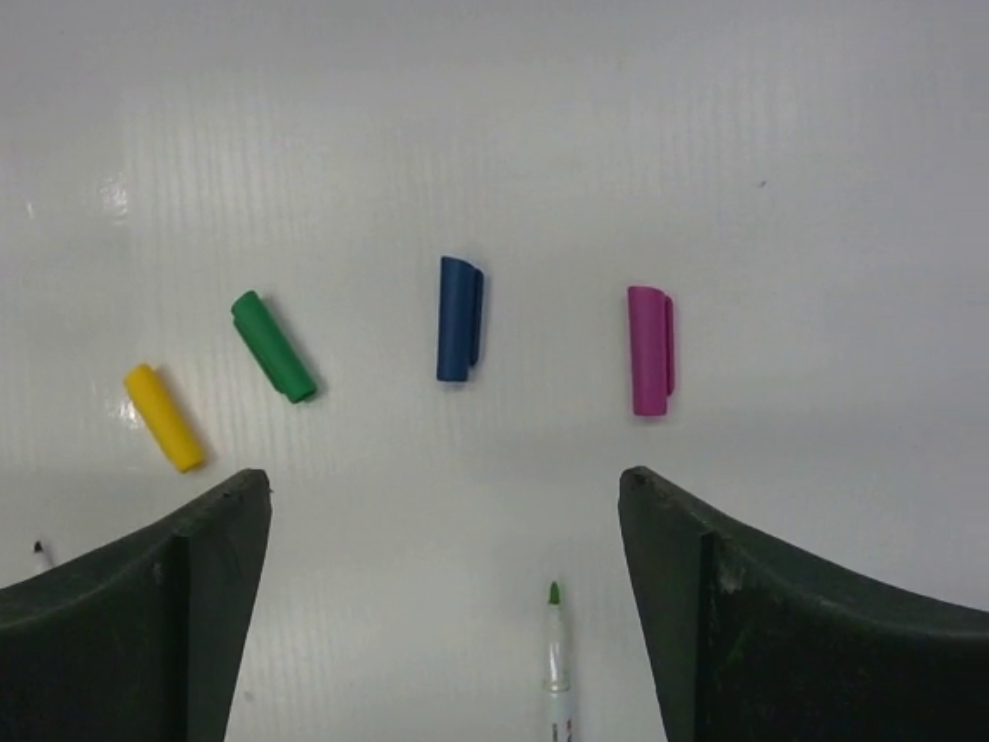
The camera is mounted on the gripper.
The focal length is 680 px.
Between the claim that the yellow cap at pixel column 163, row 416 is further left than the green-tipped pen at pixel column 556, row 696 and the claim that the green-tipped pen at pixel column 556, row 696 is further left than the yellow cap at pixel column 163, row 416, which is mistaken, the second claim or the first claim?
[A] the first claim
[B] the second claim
[B]
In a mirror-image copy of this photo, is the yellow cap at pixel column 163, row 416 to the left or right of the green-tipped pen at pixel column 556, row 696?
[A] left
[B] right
[B]
